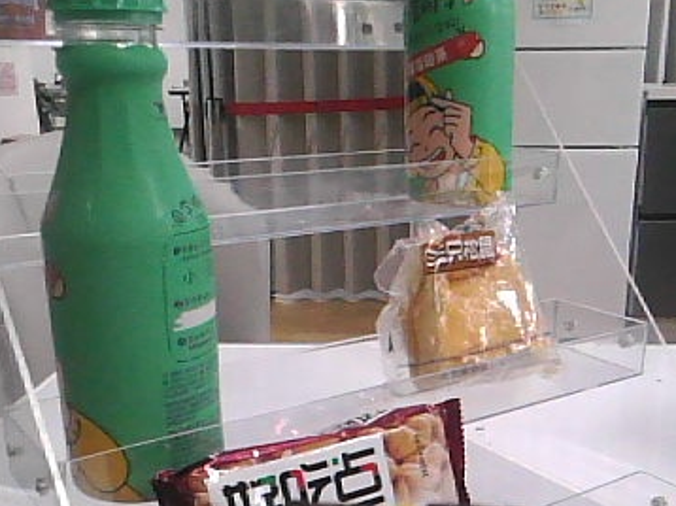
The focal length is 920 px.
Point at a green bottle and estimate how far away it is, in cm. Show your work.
Location: (125, 218)
Opposite edges: (45, 243), (208, 226)
Span in pixels = √((208 − 45)² + (243 − 226)²) = 164 px
Real span ≈ 6.2 cm
Distance from the camera = focal length × real span ÷ span in pixels = 920 × 6.2 ÷ 164 = 34.8 cm
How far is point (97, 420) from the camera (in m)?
0.374
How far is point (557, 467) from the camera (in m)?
0.660
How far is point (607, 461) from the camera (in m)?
0.670
